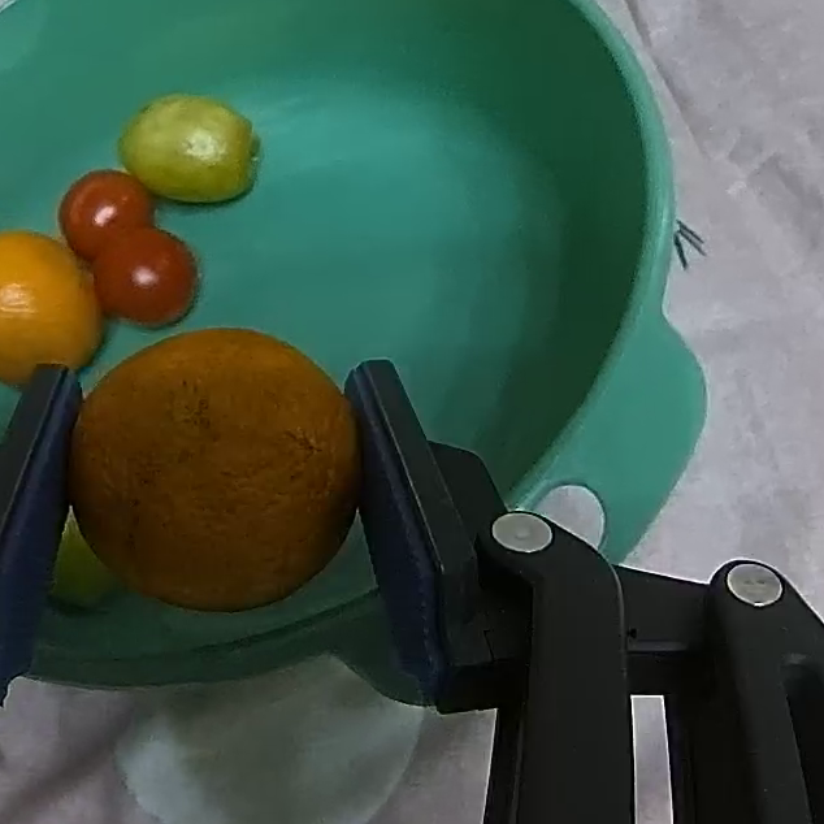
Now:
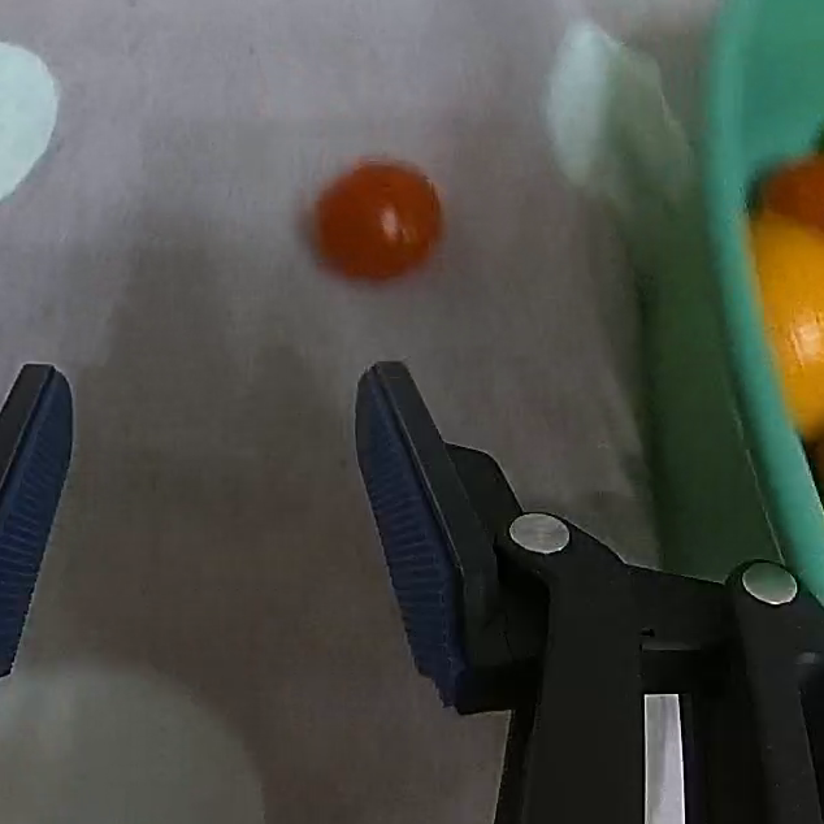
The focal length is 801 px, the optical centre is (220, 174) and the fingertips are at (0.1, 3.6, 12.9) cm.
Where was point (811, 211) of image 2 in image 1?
[83, 214]
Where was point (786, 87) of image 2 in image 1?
[71, 130]
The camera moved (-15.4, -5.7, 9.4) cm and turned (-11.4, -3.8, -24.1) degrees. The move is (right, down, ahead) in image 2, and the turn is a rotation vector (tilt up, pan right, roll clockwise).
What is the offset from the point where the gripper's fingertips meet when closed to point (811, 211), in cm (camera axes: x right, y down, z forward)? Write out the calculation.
Same point in image 1: (83, 214)
Lens distortion: too large to triangulate
Depth ≈ 14.9 cm
Right of the camera ≈ 13.8 cm
Down from the camera ≈ 0.9 cm
Offset = (right, down, depth) − fingertips = (13.8, 0.9, 14.9) − (0.1, 3.6, 12.9) = (13.7, -2.7, 2.0) cm
If I closed now, would that point be between the fingertips? no
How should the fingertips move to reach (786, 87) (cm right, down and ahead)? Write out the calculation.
Same point in image 1: (71, 130)
Lens distortion: too large to triangulate
Depth ≈ 15.5 cm
Right of the camera ≈ 13.5 cm
Down from the camera ≈ -2.1 cm
Offset = (right, down, depth) − fingertips = (13.5, -2.1, 15.5) − (0.1, 3.6, 12.9) = (13.4, -5.7, 2.6) cm
If I closed now, would that point be between the fingertips? no
